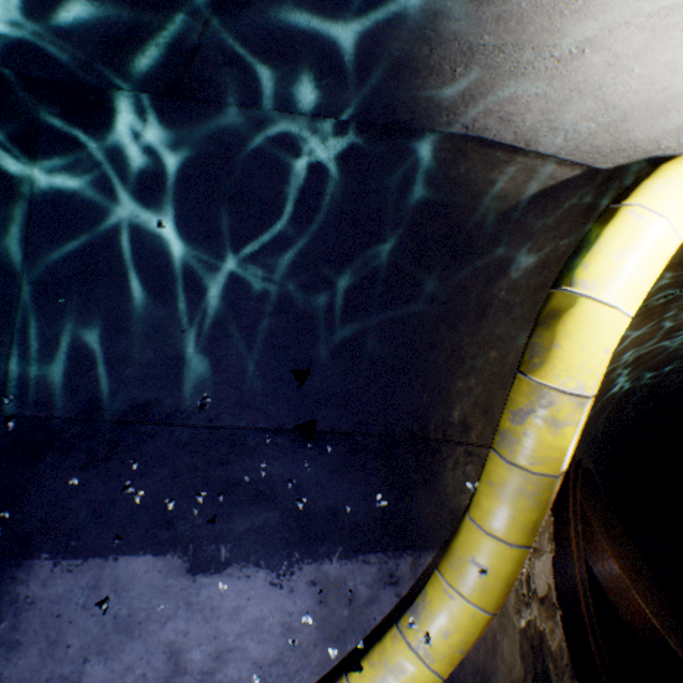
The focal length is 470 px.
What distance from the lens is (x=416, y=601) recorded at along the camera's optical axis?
9.99 feet

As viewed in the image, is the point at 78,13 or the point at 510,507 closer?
the point at 78,13

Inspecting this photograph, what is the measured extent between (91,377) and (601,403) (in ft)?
22.6

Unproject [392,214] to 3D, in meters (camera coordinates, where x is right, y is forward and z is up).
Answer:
(0.34, 3.32, 0.88)

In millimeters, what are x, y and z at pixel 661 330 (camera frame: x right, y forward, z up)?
(3821, 5995, 129)

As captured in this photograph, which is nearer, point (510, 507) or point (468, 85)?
point (468, 85)

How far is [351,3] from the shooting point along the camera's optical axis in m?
2.06

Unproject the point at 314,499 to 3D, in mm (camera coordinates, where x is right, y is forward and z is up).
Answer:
(-223, 3622, -1222)

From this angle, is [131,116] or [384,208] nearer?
[131,116]

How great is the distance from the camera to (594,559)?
19.3ft

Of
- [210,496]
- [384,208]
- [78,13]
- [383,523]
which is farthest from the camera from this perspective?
[383,523]

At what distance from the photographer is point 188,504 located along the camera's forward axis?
3452 mm

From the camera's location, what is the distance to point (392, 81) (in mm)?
2447

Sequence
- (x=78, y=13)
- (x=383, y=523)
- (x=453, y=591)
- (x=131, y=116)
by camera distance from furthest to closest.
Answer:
(x=383, y=523)
(x=453, y=591)
(x=131, y=116)
(x=78, y=13)

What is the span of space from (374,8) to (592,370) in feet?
6.79

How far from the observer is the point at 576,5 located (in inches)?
83.6

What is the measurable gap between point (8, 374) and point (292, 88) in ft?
9.14

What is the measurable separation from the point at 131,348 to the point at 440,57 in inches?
108

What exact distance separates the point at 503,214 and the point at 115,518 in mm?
3572

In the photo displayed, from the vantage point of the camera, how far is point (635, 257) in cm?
253

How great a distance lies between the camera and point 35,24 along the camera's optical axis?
2.07 metres

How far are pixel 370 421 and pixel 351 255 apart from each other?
135 centimetres

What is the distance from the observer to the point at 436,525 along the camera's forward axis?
13.0ft
